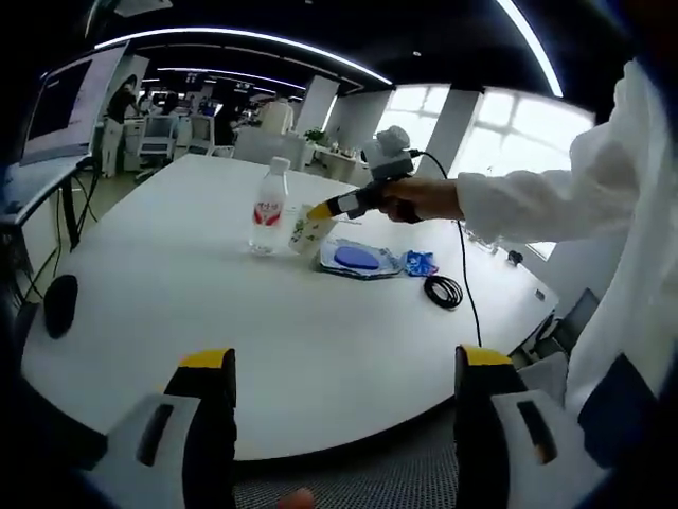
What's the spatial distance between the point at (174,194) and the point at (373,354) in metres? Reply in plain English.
The Euclidean distance from the point at (174,194) to the point at (373,354) measures 0.614 m.
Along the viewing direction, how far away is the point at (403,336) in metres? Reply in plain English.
The z-distance from the camera to the point at (403,336) is 0.338 m.
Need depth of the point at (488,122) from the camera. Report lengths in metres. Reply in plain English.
Measured from the camera, the point at (488,122) is 2.133 m away.
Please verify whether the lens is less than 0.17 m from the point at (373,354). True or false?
false
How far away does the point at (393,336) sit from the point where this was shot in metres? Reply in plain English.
The estimated depth of the point at (393,336) from the camera is 0.332 m.
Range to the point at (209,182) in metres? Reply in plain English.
The depth of the point at (209,182) is 0.613 m.
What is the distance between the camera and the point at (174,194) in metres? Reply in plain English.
The point at (174,194) is at a depth of 0.464 m.
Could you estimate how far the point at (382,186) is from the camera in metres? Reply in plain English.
Looking through the camera, the point at (382,186) is about 0.308 m away.
